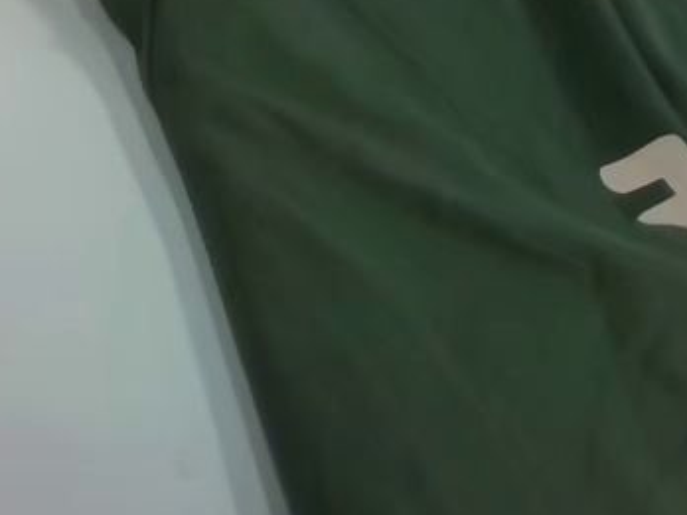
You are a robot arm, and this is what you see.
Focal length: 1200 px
How far back from the lens is the spot at <36, 99>? In centimetres, please. Just the number. 27.4
distance camera the spot at <614, 344>
In centimetres, please. Just the number. 31.2
How much more distant than the spot at <295, 346> is the spot at <354, 4>? In centimetres, please. Just the number. 9.8
how far away is the spot at <2, 91> from the camera in this shot
In centimetres, please. Just the number. 27.0
Find the distance between the spot at <573, 283> and the camera. In centimetres, please. Just the number. 31.8
